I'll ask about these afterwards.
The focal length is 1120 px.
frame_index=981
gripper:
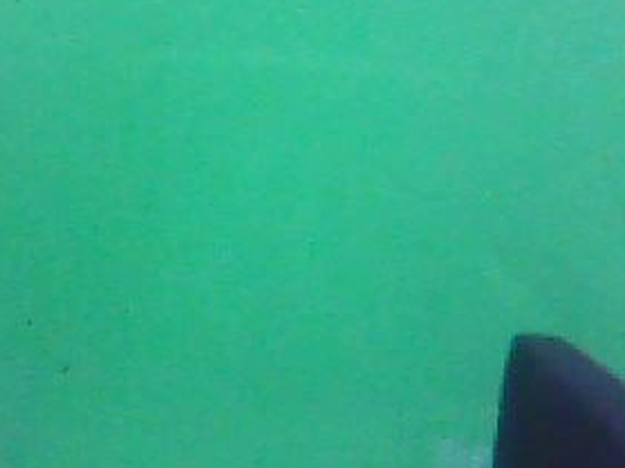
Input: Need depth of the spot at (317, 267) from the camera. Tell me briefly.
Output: The spot at (317, 267) sits 0.434 metres from the camera.
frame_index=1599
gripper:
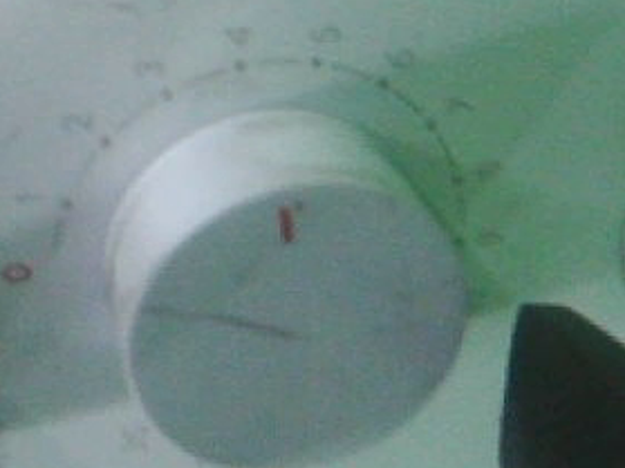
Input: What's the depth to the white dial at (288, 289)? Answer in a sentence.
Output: The camera sees the white dial at (288, 289) at a depth of 0.112 metres.
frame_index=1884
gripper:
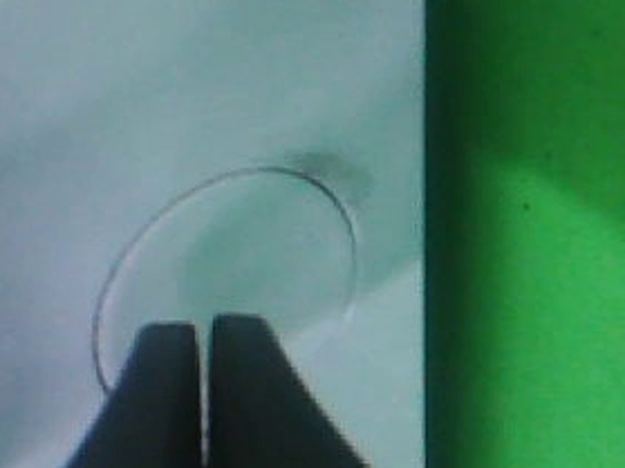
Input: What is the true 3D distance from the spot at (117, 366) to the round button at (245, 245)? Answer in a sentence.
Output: The 3D distance between the spot at (117, 366) and the round button at (245, 245) comes to 0.019 metres.
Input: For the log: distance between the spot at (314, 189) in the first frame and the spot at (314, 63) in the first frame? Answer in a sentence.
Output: The spot at (314, 189) in the first frame and the spot at (314, 63) in the first frame are 0.070 metres apart.
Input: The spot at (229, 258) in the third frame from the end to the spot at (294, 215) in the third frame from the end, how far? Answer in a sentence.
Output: Between the spot at (229, 258) in the third frame from the end and the spot at (294, 215) in the third frame from the end, the distance is 0.034 metres.
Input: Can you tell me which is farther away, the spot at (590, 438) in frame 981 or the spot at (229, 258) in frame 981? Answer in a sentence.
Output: Looking at the spot at (590, 438) in frame 981 and the spot at (229, 258) in frame 981, the one further back is the spot at (229, 258) in frame 981.
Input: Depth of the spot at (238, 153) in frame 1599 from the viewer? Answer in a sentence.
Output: The distance from the camera to the spot at (238, 153) in frame 1599 is 0.112 metres.
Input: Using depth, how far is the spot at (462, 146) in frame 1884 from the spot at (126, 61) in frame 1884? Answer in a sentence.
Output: The Euclidean distance from the spot at (462, 146) in frame 1884 to the spot at (126, 61) in frame 1884 measures 0.057 metres.
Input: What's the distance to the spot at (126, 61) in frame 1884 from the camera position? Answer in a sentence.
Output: Looking through the camera, the spot at (126, 61) in frame 1884 is about 0.108 metres away.
